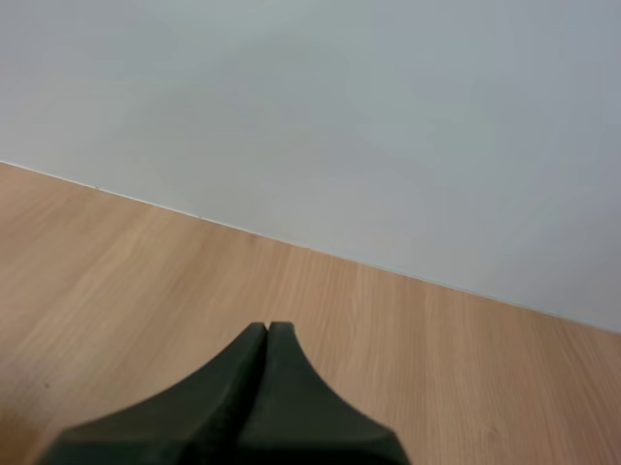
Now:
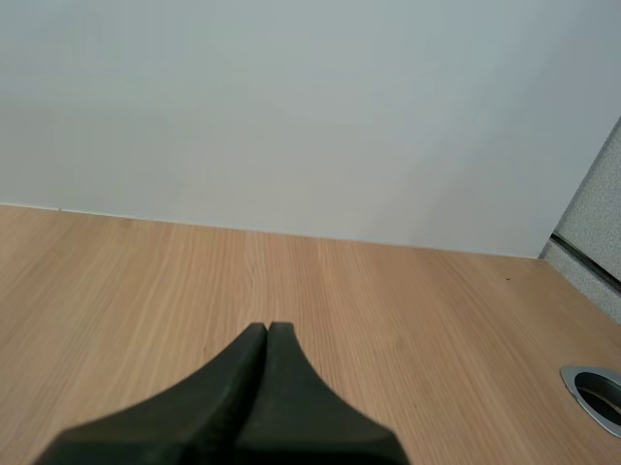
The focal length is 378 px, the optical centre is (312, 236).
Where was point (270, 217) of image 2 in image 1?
[384, 255]
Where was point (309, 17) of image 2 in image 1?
[469, 79]
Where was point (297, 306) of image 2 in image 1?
[395, 366]
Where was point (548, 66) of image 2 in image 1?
out of view
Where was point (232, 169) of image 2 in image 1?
[356, 209]
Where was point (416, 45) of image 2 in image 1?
[596, 115]
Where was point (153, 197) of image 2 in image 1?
[279, 220]
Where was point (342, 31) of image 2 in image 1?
[504, 95]
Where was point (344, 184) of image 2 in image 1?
[469, 240]
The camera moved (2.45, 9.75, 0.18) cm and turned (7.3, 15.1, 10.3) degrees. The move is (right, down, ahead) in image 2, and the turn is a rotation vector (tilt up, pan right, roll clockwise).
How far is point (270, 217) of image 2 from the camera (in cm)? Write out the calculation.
In image 1: (384, 255)
Lens distortion: small
Corrected for the turn = (384, 255) rotated by (-7.3, -15.1, -10.3) degrees = (291, 299)
Disparity in y = 299 - 217 = 82 px
Pixels from centre = 299 - 236 = 63 px
Depth = (focal length · move down - pixels from centre · move ahead) / disparity = (378 · 9.75 - 63 · 0.18) / 82 = (3685.5 - 11.34) / 82 = 3674.16 / 82 = 44.8 cm
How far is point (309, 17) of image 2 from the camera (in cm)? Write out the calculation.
In image 1: (469, 79)
Lens distortion: small
Corrected for the turn = (469, 79) rotated by (-7.3, -15.1, -10.3) degrees = (335, 126)
Disparity in y = 126 - 17 = 109 px
Pixels from centre = 126 - 236 = -110 px
Depth = (focal length · move down - pixels from centre · move ahead) / disparity = (378 · 9.75 - (-110) · 0.18) / 109 = (3685.5 - (-19.8)) / 109 = 3705.3 / 109 = 34.0 cm
